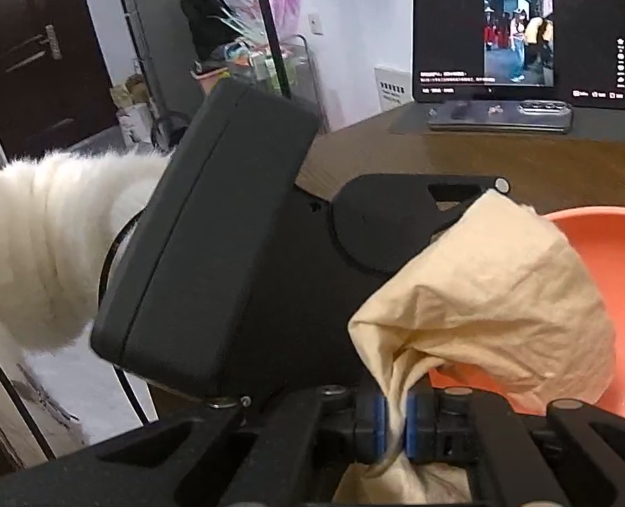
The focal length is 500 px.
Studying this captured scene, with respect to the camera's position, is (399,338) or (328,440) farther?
(399,338)

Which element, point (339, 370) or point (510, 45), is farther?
point (510, 45)

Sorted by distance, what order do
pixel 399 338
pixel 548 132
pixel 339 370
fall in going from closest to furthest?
1. pixel 399 338
2. pixel 339 370
3. pixel 548 132

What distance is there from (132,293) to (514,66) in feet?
1.895

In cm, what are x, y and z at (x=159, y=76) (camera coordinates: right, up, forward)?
(-87.1, 96.2, 257.5)

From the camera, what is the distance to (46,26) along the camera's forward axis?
333.7 cm

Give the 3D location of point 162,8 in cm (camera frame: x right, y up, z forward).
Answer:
(-85.7, 130.6, 240.7)

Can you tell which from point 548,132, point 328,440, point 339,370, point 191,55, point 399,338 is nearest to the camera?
point 328,440

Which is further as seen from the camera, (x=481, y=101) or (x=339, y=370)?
(x=481, y=101)

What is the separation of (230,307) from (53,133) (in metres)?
4.378

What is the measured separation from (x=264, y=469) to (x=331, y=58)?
1.772 meters

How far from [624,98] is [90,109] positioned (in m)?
4.106

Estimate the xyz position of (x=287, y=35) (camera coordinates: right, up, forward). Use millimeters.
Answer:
(-123, 883, 1908)

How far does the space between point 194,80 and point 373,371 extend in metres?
2.741

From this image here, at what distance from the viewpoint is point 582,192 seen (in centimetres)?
37.9

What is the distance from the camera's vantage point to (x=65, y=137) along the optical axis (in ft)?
12.506

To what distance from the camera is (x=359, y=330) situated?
0.117 metres

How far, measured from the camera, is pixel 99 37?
348.9 cm

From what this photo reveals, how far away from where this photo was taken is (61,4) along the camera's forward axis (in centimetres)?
330.0

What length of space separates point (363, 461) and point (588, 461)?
47 mm

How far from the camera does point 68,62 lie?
354.6 cm

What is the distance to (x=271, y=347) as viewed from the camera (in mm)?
160

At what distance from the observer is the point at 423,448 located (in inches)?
3.74
